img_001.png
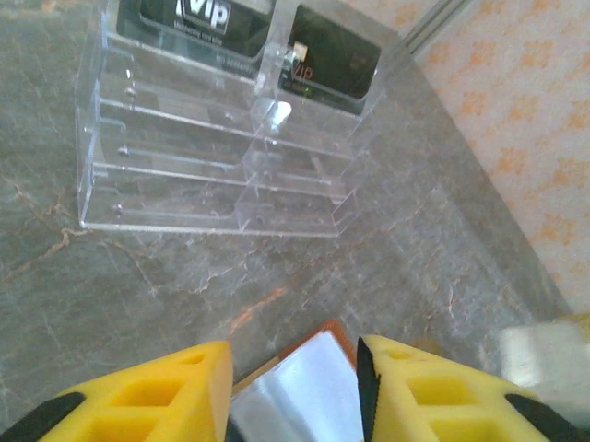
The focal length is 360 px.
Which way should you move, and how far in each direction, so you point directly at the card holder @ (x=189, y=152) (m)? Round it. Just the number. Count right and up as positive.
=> [-0.07, +0.01]
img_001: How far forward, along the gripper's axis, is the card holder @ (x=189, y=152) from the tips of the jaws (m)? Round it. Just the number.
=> 0.15
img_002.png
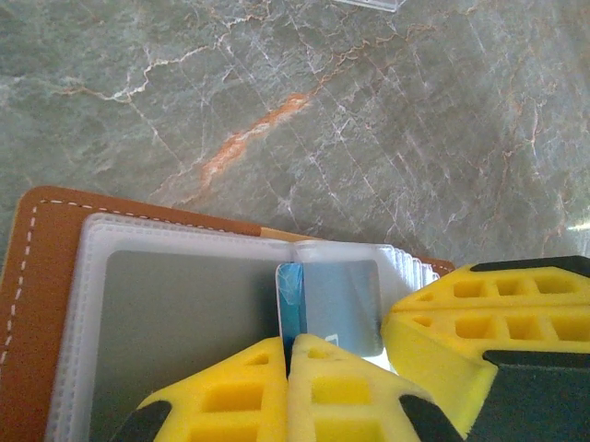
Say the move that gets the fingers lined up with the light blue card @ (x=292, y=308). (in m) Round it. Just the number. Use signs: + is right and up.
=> [+0.00, +0.01]
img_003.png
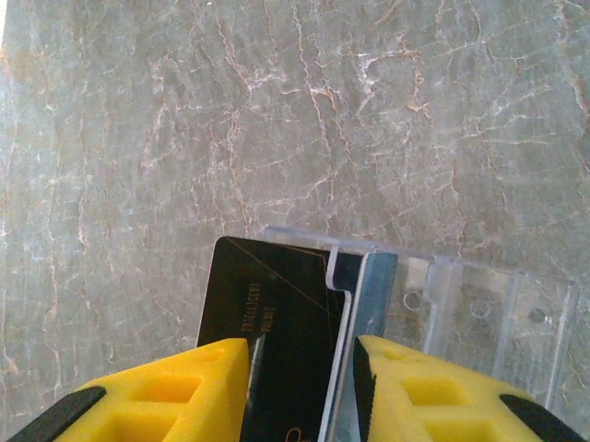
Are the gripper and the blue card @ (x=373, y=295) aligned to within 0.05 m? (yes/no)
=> yes
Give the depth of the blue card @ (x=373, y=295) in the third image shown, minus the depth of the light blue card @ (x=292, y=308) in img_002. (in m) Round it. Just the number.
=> 0.03
